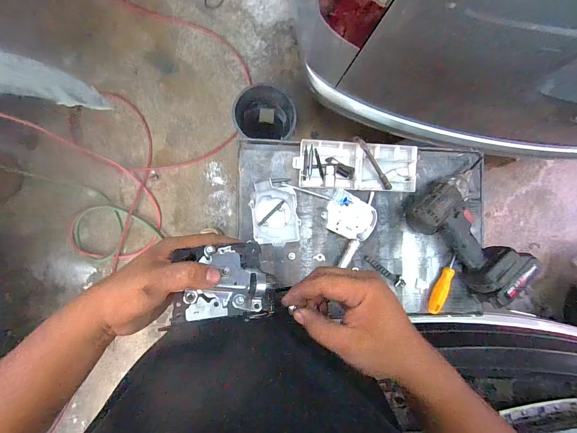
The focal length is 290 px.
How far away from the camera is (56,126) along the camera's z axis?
1.27 metres

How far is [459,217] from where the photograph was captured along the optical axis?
1.678 ft

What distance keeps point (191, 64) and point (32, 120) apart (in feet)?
2.37

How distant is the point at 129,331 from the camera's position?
0.30m

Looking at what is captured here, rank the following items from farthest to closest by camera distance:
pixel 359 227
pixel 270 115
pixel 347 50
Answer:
pixel 270 115 > pixel 347 50 > pixel 359 227

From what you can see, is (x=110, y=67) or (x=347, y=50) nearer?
(x=347, y=50)

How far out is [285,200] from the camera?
52.5cm

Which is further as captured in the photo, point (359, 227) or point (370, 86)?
point (370, 86)

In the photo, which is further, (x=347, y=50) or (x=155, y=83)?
(x=155, y=83)

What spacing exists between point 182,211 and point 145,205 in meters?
0.17

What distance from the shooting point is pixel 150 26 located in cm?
139.1

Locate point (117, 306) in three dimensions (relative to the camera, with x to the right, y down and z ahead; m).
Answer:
(-0.158, 0.083, 0.266)

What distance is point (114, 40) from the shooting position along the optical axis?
1380mm

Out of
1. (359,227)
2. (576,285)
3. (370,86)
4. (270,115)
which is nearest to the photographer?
(359,227)

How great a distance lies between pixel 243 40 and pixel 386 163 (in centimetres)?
120.7

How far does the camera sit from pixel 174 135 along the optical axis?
1343 mm

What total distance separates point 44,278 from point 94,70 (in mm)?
967

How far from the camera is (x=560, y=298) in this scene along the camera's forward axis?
1457 millimetres

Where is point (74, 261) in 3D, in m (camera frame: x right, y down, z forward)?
(-0.918, 0.195, 1.240)

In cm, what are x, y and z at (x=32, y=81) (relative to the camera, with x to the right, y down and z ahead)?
(-82.7, -43.6, 93.2)

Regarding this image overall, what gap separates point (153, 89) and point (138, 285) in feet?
4.52

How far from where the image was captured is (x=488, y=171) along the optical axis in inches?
58.42

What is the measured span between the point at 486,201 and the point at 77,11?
224.3 cm
